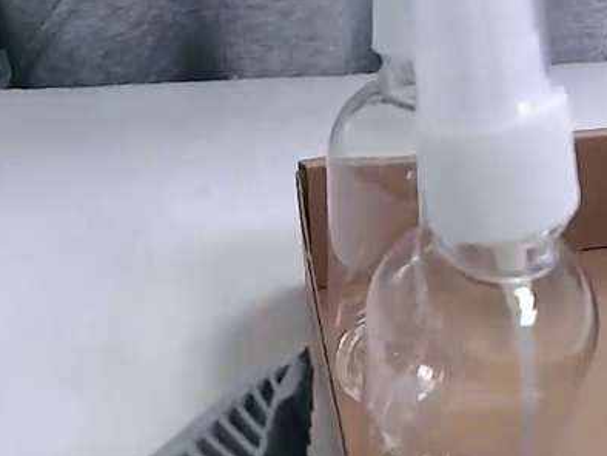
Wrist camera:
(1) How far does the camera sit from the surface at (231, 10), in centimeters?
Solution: 41.6 centimeters
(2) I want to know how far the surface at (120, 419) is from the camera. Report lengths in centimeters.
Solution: 24.9 centimeters
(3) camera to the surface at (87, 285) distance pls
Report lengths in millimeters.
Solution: 303 millimeters
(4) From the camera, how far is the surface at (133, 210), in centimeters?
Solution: 34.1 centimeters
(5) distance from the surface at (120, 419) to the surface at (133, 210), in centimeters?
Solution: 12.0 centimeters
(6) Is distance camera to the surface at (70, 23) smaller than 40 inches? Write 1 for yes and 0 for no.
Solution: 1
